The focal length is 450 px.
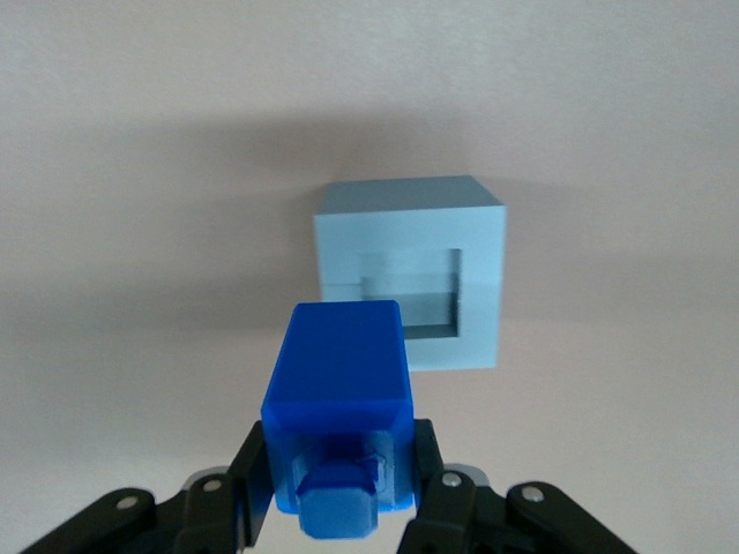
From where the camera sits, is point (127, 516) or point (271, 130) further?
point (271, 130)

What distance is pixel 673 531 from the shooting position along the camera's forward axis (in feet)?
1.34

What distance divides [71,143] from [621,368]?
1.356ft

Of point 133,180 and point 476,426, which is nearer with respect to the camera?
point 133,180

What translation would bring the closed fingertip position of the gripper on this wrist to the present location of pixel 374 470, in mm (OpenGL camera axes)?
(10, -4, 24)

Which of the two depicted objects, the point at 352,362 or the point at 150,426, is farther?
the point at 150,426

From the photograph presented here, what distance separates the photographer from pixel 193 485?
10.5cm

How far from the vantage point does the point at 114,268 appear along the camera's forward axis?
306 mm

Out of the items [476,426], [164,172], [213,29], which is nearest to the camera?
[213,29]

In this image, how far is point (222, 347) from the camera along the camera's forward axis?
331 mm

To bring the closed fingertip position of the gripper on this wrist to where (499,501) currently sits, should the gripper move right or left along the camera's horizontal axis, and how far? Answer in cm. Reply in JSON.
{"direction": "right", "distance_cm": 3.9}

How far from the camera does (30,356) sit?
0.33 m

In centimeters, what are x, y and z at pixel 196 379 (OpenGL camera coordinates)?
(-13.7, -7.8, -34.2)

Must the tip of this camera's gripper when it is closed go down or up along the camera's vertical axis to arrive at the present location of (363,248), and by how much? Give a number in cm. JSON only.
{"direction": "up", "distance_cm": 6.8}

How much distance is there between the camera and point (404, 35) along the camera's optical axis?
251 mm

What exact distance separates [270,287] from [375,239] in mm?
123

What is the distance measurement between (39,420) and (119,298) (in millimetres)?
142

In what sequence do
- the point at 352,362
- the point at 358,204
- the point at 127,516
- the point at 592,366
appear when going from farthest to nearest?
1. the point at 592,366
2. the point at 358,204
3. the point at 352,362
4. the point at 127,516

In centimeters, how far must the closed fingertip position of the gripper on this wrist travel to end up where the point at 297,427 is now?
2.9

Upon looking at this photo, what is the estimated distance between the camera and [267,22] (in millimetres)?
249

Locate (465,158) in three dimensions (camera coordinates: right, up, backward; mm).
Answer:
(57, 75, -278)

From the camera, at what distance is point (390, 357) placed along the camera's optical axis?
15.3cm

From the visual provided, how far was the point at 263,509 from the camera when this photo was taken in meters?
0.13

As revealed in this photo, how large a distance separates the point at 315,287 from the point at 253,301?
46 millimetres

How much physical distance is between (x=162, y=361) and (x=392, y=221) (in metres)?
0.23

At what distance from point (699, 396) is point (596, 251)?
0.16 meters

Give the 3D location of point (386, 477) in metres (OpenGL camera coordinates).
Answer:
(0.004, -0.061, -0.136)
